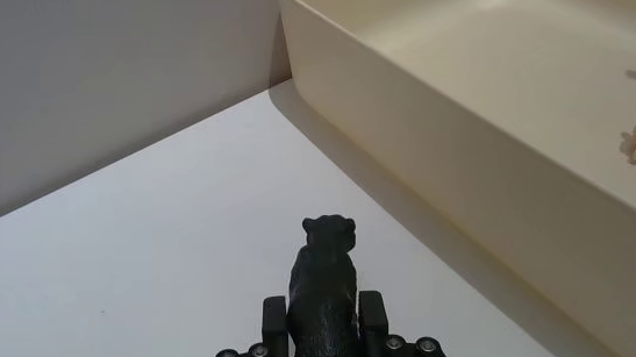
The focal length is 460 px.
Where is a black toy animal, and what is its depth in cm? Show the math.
Position in the image: (322, 306)
Edge pixels: (288, 312), (355, 309)
Apparent size = sqrt((355 - 288)^2 + (312 - 309)^2) = 67 px
Physical size: about 2.4 cm
Distance from the camera = focal length * physical size / apparent size = 460 * 2.4 / 67 = 16.5 cm
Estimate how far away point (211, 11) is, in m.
0.280
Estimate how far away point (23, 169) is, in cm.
27.2
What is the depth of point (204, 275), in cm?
23.8
